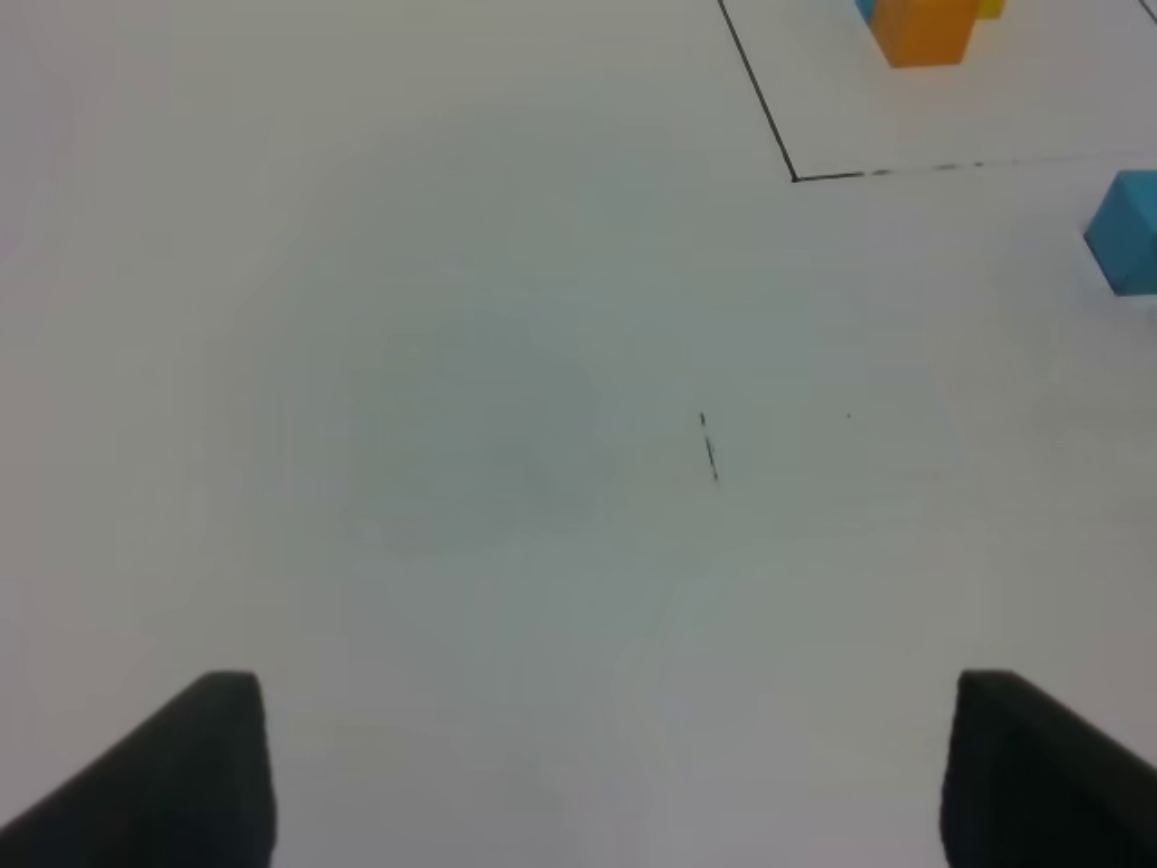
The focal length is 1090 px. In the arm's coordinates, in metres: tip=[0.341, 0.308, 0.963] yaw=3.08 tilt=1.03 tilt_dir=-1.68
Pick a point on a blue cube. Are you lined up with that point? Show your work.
Blue cube: at (1123, 234)
Where the gripper would land if it went straight down: below the picture
Offset right in the picture ≈ 0.252 m
Offset up in the picture ≈ 0.308 m
Picture right, in the arm's axes = (cos(yaw), sin(yaw)) = (cos(3.08), sin(3.08)) = (-0.998, 0.062)
Picture up, in the arm's axes = (-sin(yaw), cos(yaw)) = (-0.062, -0.998)
Move = offset right × picture right + offset up × picture up = 0.252 × (-0.998, 0.062) + 0.308 × (-0.062, -0.998) = (-0.271, -0.292) m
Goal = tip + move = (0.341, 0.308) + (-0.271, -0.292) = (0.070, 0.016) m
Length of the move = √((-0.271)² + (-0.292)²) = 0.398 m
Lined up (within 0.02 m)? 0.398 ≥ 0.02, so no
